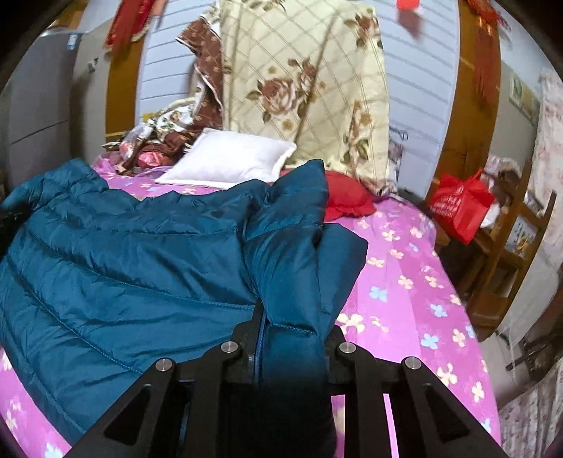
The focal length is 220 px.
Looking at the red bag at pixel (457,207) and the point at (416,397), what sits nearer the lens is the point at (416,397).
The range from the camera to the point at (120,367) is 12.0 centimetres.
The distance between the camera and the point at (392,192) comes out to 79.5 centimetres.
